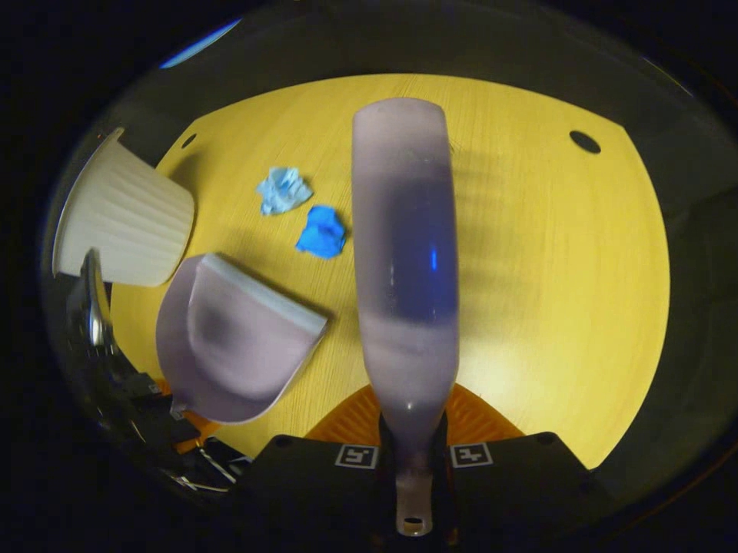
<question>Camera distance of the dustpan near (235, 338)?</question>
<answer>0.260 meters</answer>
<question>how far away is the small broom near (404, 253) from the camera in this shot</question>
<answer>0.081 meters</answer>
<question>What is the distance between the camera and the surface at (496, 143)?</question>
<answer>0.233 meters</answer>
